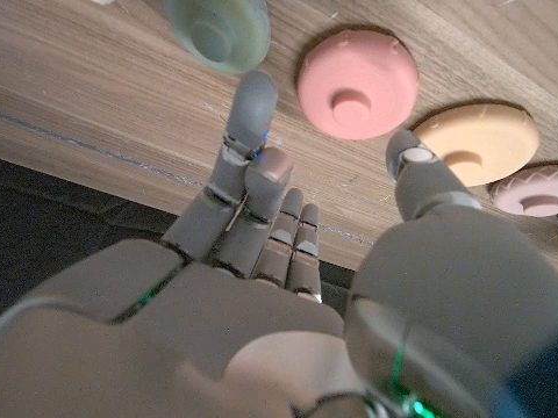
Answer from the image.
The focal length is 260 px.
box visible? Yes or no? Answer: No
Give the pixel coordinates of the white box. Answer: Not in this picture
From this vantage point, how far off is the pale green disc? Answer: 6.1 inches
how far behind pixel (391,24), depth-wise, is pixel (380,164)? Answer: 4.6 inches
